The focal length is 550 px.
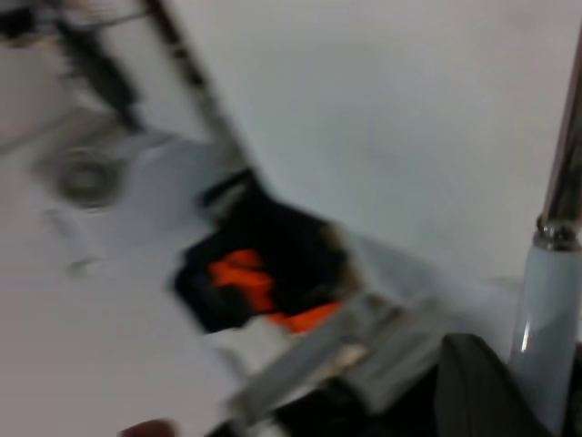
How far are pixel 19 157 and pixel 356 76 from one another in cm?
245.7

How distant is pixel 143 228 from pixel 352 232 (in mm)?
2137

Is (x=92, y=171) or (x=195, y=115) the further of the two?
(x=92, y=171)

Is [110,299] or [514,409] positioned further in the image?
[110,299]

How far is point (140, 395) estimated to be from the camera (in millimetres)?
2693

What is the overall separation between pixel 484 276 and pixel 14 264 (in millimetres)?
2610

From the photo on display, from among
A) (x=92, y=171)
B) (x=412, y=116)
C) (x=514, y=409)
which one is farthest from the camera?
(x=92, y=171)

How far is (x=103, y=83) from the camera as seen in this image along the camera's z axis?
5.017 feet

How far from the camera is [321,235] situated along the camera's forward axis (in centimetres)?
152.0

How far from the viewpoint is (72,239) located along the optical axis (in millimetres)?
2764

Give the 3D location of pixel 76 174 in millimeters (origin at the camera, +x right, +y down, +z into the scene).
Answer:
(-916, -215, 2441)

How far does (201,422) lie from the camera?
277.5cm

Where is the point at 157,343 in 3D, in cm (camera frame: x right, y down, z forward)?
(-63.4, 59.5, 274.5)

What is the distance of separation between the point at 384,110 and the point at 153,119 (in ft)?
3.175

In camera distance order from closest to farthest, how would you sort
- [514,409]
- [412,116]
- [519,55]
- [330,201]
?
[514,409]
[519,55]
[412,116]
[330,201]

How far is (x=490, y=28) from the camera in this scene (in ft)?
1.214

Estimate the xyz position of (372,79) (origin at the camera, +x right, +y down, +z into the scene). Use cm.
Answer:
(7.8, -13.0, 50.4)

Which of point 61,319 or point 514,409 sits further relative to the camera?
point 61,319

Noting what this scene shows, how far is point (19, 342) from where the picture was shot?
103.37 inches

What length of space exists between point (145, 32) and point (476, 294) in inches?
31.50

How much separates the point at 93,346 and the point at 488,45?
263.7cm

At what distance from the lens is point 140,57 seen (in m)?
1.177

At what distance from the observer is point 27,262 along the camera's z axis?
2.705 meters
